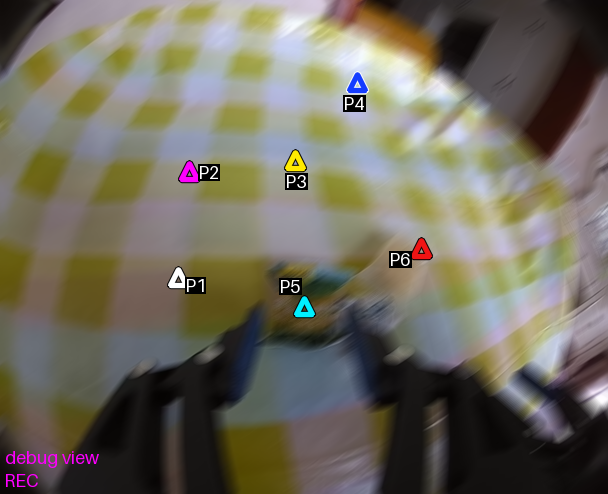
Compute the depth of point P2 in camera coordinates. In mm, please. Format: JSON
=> {"result_mm": 191}
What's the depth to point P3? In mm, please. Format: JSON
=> {"result_mm": 237}
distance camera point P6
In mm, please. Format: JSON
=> {"result_mm": 187}
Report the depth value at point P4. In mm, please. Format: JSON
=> {"result_mm": 315}
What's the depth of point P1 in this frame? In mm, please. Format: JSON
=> {"result_mm": 140}
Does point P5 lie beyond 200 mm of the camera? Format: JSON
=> {"result": false}
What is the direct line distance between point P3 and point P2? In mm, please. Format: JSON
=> {"result_mm": 110}
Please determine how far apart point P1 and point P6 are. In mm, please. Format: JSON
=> {"result_mm": 193}
